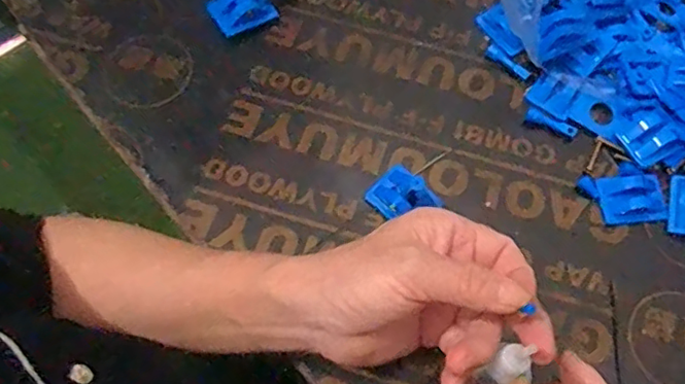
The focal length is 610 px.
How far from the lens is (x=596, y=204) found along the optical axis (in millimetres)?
412

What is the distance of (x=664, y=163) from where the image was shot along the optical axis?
0.413 metres

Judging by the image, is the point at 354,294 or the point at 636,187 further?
the point at 636,187

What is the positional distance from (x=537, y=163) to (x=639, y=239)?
86 millimetres

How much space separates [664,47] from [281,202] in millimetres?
308

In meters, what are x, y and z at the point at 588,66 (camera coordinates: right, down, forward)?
(0.180, -0.092, 0.436)

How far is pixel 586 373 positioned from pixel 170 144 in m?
0.311

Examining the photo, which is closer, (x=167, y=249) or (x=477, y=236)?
(x=477, y=236)

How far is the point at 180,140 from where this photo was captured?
44.4 centimetres

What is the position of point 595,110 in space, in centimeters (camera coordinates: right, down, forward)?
(18.4, -5.9, 43.2)

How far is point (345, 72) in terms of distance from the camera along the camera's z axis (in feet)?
1.519

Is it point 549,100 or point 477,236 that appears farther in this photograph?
point 549,100

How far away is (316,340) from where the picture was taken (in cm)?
31.7

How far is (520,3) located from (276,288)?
0.761 ft

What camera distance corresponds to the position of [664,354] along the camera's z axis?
1.214 feet

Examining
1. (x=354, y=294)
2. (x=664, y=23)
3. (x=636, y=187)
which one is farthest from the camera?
(x=664, y=23)

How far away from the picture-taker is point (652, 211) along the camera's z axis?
40.2cm

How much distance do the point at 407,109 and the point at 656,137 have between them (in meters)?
0.178

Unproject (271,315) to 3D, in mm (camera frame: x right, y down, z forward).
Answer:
(-37, 65, 324)

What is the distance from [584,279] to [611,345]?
44 millimetres

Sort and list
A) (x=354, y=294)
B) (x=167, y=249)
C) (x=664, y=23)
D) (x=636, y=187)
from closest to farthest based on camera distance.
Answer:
(x=354, y=294), (x=167, y=249), (x=636, y=187), (x=664, y=23)

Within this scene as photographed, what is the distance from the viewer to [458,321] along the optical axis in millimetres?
333

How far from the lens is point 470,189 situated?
0.418 metres
